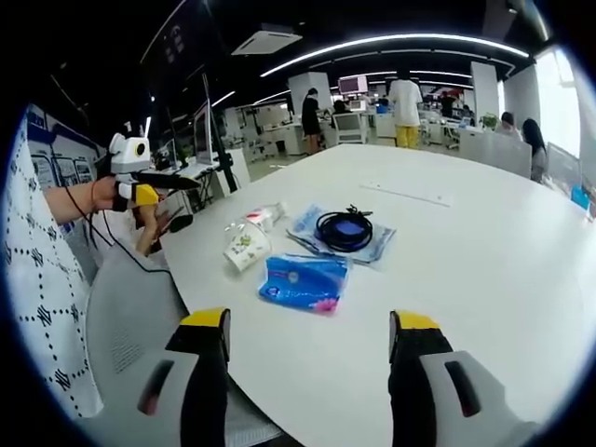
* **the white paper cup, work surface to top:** 3 inches.
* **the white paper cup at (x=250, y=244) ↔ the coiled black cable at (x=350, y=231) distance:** 8 inches.
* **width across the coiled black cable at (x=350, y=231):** 5 inches.
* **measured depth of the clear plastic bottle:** 18 inches.
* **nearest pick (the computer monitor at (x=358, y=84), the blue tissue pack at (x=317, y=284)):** The blue tissue pack.
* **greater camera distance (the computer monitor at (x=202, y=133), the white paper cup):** The computer monitor.
